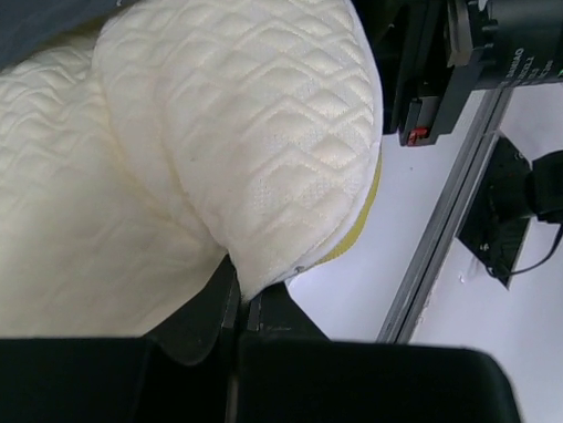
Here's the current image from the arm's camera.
camera-nearest of point (311, 83) and point (430, 177): point (311, 83)
lens-to-point (292, 47) distance: 0.14 metres
farther one between point (507, 93) and point (356, 272): point (507, 93)
point (108, 369) distance to camera: 0.03 metres
camera depth of point (559, 91): 0.76 metres
point (507, 93) to point (311, 83) dist: 0.67 metres
